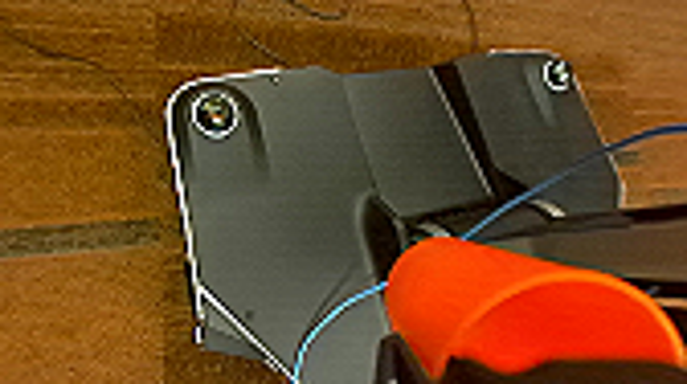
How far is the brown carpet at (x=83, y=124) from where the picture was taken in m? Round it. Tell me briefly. Maybe 0.57 metres.
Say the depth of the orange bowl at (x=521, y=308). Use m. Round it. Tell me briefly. The camera is 0.16 metres from the orange bowl at (x=521, y=308).
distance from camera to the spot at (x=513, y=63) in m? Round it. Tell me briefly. 0.60 metres from the camera.
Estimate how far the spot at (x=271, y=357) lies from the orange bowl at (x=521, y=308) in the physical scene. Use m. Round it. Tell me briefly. Approximately 0.29 metres.
